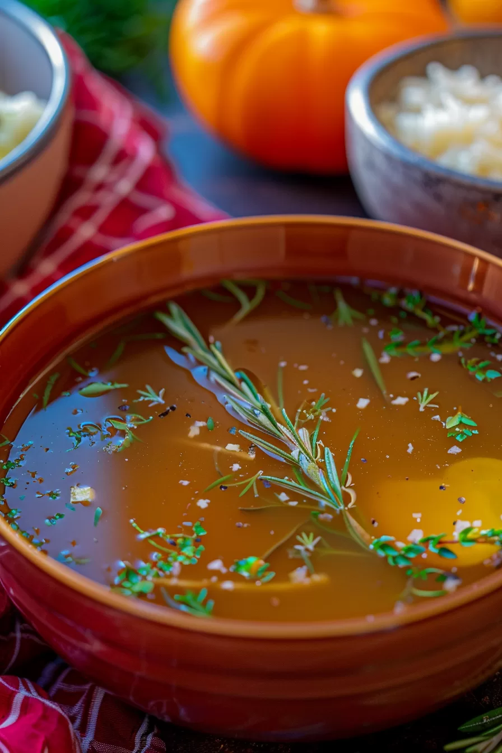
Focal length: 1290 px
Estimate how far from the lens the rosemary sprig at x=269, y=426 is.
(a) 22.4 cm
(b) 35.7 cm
(b) 35.7 cm
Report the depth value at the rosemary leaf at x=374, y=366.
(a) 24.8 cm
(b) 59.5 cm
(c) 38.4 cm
(c) 38.4 cm
